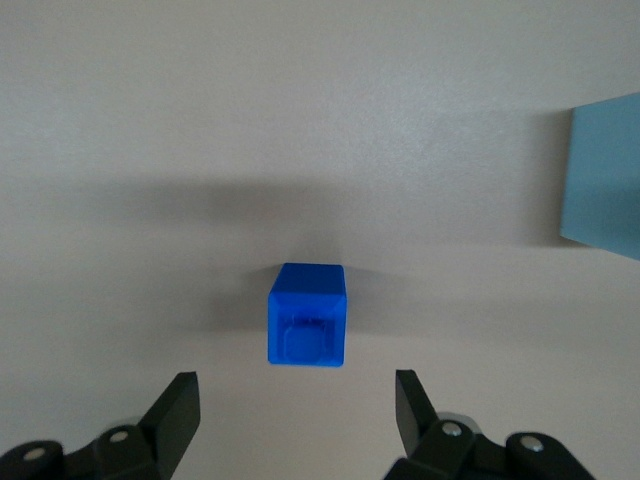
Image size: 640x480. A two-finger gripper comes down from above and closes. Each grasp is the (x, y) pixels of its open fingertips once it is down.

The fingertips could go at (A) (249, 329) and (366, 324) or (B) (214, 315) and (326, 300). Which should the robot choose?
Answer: A

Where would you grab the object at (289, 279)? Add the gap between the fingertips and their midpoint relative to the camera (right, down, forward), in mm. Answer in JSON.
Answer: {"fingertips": [[256, 312], [360, 315]], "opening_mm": 68, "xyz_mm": [-11, 48, 253]}

